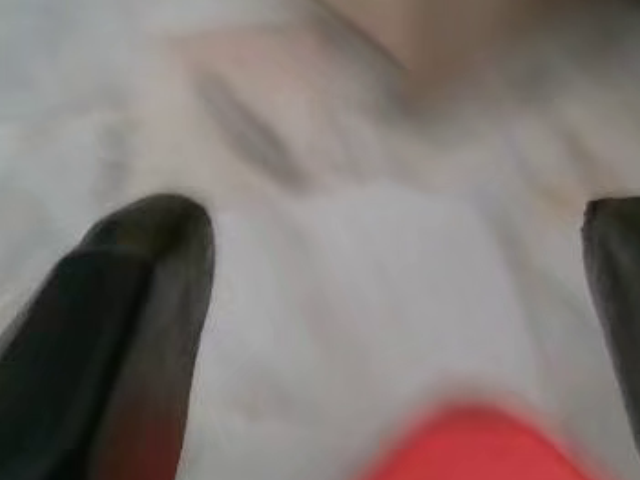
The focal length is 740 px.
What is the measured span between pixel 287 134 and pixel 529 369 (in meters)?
0.438

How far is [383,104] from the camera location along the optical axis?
1.000 m

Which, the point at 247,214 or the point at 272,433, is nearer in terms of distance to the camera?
the point at 272,433

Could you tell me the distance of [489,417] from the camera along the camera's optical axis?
35.7cm

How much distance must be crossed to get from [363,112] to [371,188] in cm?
12.4

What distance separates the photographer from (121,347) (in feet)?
0.219

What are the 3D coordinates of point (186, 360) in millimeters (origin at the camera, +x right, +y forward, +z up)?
(-16, 91, -14)

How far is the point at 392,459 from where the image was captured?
34.7cm

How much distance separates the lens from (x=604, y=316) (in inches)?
3.87

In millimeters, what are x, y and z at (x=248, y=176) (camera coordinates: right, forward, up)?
(-93, 968, 85)

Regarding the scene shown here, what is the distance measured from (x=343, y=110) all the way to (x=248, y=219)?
8.12 inches

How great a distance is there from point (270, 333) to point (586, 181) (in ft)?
1.431

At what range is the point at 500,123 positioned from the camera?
3.166 feet

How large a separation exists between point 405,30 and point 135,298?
836 mm

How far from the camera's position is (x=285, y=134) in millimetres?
993

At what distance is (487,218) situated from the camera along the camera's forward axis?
903 mm

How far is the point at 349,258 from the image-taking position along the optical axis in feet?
2.952

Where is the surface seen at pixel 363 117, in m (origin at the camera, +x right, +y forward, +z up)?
(0.060, 0.993, 0.168)

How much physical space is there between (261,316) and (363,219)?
0.567 feet
